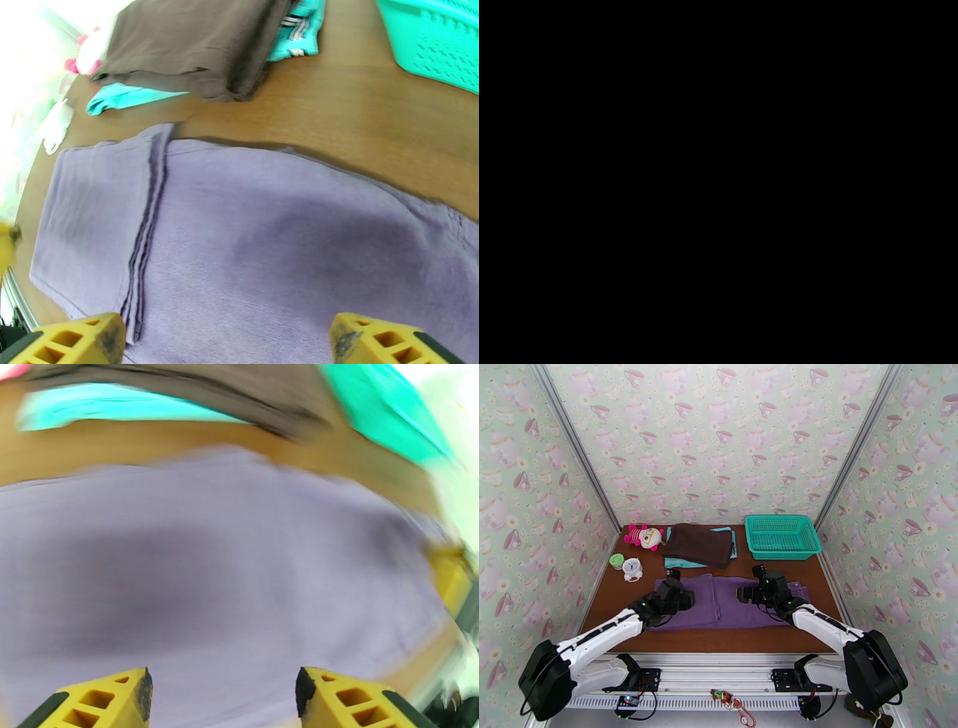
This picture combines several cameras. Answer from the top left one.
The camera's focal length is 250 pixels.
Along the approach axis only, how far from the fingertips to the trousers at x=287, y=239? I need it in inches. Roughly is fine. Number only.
3

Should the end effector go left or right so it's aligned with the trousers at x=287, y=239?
right

